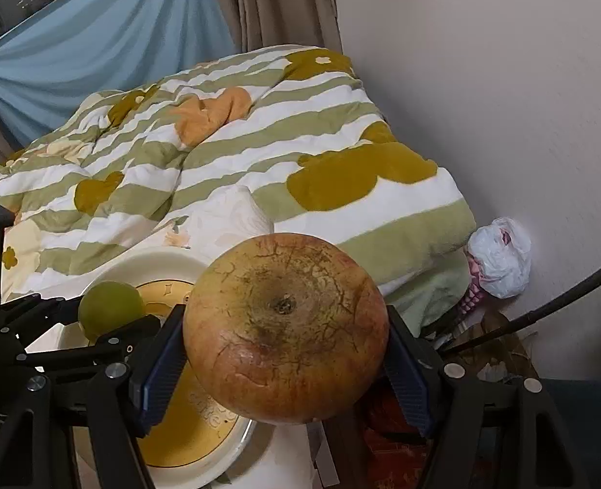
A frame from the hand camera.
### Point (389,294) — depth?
Approximately 441 millimetres.

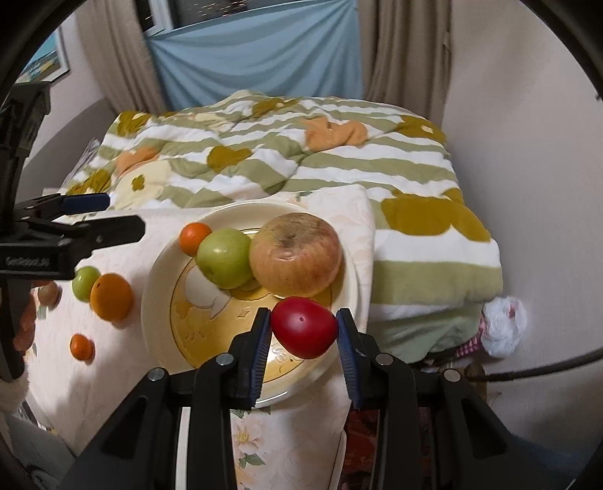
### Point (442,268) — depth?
Approximately 331 millimetres.

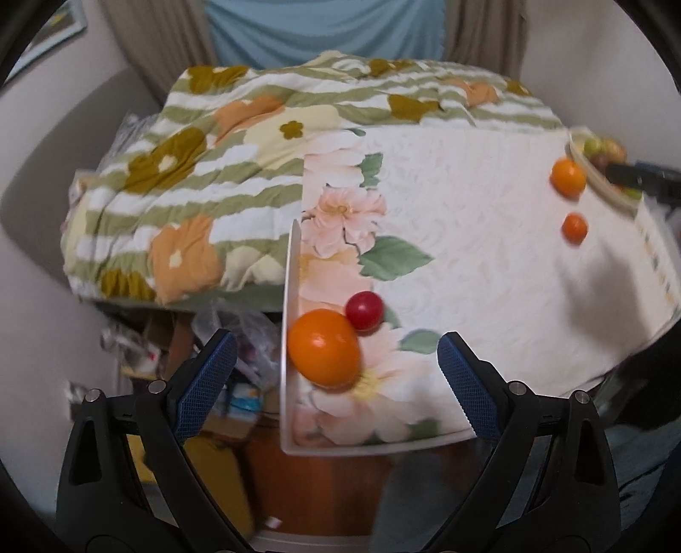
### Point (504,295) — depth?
Approximately 211 millimetres.

